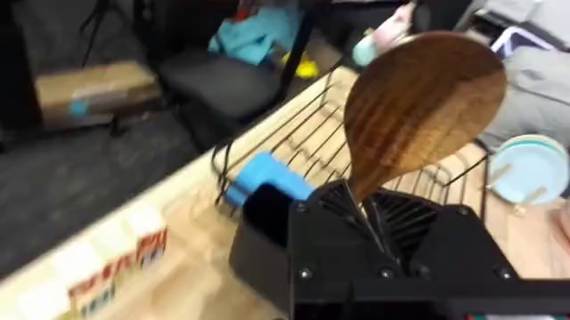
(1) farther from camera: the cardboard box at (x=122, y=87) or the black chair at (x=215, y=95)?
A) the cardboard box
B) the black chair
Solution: A) the cardboard box
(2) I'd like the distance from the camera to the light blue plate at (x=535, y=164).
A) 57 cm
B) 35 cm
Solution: A) 57 cm
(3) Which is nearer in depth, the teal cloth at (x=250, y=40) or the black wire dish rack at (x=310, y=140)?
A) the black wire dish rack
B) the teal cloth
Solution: A) the black wire dish rack
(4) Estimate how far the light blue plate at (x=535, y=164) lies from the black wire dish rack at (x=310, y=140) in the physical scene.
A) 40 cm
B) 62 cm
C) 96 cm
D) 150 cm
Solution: A) 40 cm
